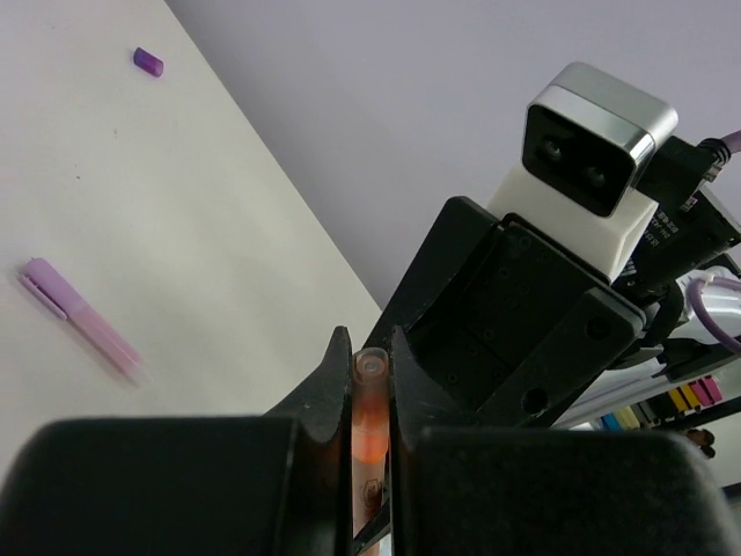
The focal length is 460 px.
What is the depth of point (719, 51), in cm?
59.7
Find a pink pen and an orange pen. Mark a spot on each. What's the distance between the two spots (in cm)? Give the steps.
Pink pen: at (39, 277), depth: about 31.2 cm
Orange pen: at (368, 440), depth: about 14.0 cm
Difference in the image plane: about 23.8 cm
Depth difference = 31.2 - 14.0 = 17.2 cm
Distance = sqrt(difference in the image plane^2 + depth difference^2) = sqrt(23.8^2 + 17.2^2) = 29.4 cm
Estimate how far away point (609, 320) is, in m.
0.153
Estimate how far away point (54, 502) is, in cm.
3.2
